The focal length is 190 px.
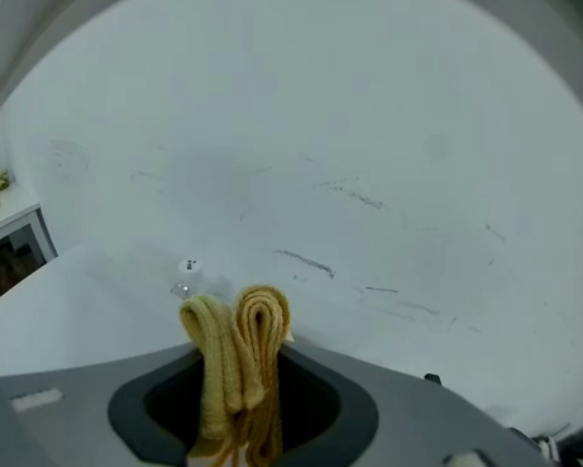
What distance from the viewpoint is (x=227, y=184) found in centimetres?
22.3

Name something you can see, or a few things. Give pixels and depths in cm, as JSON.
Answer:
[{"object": "cloth", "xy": [239, 356], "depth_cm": 7.3}, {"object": "white wall", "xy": [348, 123], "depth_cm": 17.4}]

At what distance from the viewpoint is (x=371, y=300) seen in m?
0.248

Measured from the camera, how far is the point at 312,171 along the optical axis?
7.87 inches

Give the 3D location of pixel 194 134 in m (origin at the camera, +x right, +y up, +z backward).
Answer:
(-0.114, 0.126, -0.203)

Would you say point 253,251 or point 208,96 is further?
point 253,251

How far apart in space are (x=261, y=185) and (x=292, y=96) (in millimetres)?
99

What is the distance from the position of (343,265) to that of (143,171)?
0.324m

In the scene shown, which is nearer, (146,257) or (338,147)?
(338,147)

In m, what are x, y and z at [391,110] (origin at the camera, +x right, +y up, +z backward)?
(0.097, 0.113, -0.161)

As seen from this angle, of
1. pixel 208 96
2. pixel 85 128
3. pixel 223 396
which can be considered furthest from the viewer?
pixel 85 128

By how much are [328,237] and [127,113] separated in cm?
34.7

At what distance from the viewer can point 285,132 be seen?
0.188m

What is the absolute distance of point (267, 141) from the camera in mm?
195

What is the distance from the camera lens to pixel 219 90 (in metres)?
0.177

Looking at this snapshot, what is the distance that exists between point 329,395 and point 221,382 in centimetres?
4.7

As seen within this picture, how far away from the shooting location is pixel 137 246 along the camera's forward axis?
1.020ft

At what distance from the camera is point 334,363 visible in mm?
76
